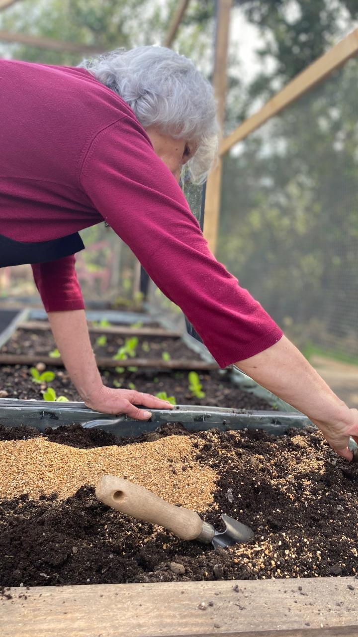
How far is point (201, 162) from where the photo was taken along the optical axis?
1755 mm

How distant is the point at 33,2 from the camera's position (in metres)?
14.2

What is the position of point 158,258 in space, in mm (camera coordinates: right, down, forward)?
(-48, -141, 1215)

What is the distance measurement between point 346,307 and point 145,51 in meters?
5.43

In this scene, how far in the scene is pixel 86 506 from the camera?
144 centimetres

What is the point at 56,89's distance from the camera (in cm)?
132

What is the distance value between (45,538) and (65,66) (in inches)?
52.6

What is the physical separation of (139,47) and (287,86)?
2846 mm

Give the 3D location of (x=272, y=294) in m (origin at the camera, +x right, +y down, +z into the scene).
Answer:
(1.48, -0.37, 8.16)

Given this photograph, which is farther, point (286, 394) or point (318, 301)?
point (318, 301)

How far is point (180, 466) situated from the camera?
1618 mm

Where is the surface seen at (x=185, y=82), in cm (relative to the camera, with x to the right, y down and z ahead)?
(2, -66, 144)

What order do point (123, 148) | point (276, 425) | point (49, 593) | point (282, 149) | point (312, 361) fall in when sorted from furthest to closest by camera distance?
point (282, 149) → point (312, 361) → point (276, 425) → point (123, 148) → point (49, 593)

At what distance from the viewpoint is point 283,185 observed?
913 cm

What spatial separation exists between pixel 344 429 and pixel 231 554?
44 centimetres

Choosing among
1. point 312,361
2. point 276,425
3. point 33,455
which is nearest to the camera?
point 33,455

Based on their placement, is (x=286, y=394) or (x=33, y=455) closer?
(x=286, y=394)

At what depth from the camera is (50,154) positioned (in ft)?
4.18

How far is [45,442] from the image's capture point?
1.65 m

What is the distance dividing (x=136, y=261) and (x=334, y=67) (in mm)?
5908

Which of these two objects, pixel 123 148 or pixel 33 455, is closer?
pixel 123 148

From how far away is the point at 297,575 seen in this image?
1229 mm

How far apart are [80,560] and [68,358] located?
876mm
